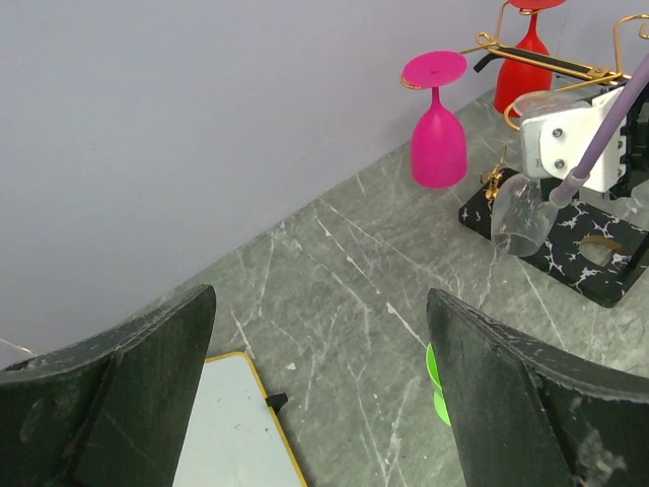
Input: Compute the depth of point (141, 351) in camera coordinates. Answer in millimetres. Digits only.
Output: 93
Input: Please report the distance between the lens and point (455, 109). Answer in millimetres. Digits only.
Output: 846
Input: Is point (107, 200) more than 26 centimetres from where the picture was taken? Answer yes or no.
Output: yes
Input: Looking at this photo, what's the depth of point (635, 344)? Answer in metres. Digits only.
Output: 0.513
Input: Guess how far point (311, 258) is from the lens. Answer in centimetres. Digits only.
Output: 71.6
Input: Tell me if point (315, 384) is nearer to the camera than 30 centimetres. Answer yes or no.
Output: no
